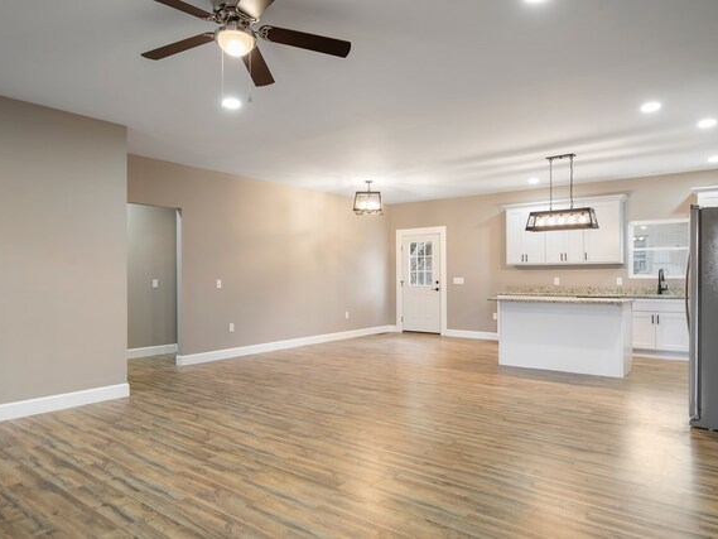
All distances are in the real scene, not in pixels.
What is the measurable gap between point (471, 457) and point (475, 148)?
3.78 metres

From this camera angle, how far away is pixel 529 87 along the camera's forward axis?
3879 mm

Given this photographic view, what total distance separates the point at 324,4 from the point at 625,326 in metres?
4.90

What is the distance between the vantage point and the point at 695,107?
14.2 ft

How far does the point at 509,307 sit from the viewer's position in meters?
6.09

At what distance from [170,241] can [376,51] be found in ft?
17.1

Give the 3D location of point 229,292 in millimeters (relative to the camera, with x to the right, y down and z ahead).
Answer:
(-1908, 333, 6870)

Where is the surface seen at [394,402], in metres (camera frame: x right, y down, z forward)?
(0.34, 1.26, 4.47)

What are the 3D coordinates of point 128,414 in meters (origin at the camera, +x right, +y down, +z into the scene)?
(-2.03, 1.28, 4.11)

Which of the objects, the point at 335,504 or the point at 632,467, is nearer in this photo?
the point at 335,504

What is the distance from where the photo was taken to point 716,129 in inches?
194

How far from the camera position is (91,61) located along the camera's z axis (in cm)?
338

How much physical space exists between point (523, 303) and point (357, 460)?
365 cm

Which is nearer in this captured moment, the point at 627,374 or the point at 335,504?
the point at 335,504

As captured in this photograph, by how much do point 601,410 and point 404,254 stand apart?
613cm

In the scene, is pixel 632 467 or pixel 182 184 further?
pixel 182 184

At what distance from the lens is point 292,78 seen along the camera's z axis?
12.1 feet

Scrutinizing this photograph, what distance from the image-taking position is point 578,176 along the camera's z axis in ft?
23.6

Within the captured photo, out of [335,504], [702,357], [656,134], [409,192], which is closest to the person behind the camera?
[335,504]

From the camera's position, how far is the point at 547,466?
9.70 ft

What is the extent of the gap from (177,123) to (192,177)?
5.97 feet

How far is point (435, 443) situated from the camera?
3.36 m

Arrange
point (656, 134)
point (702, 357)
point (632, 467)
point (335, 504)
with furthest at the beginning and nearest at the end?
point (656, 134), point (702, 357), point (632, 467), point (335, 504)
